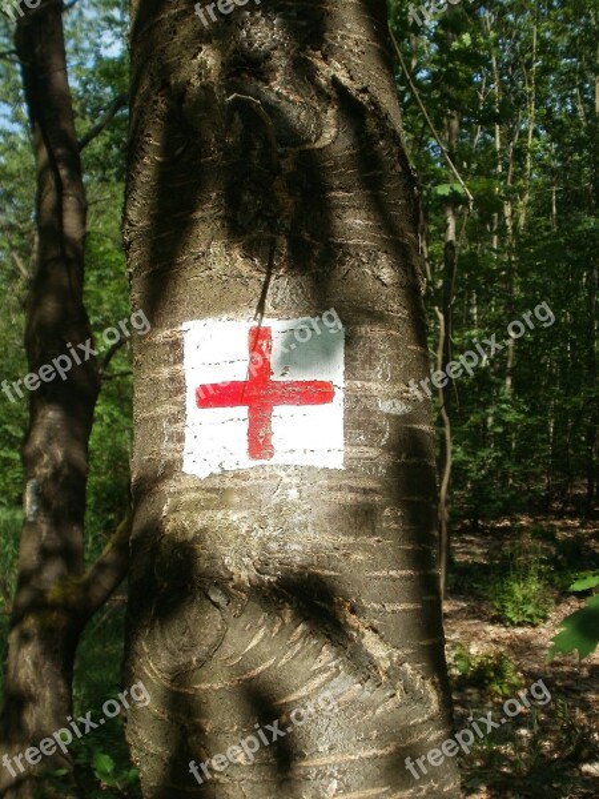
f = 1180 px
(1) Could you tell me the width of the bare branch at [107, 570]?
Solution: roughly 4.5cm
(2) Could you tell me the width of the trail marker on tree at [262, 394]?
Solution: roughly 10.4cm
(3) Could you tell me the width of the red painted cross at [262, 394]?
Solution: roughly 8.5cm
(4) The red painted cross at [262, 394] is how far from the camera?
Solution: roughly 78.2cm
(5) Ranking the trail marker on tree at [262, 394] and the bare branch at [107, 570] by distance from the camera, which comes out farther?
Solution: the bare branch
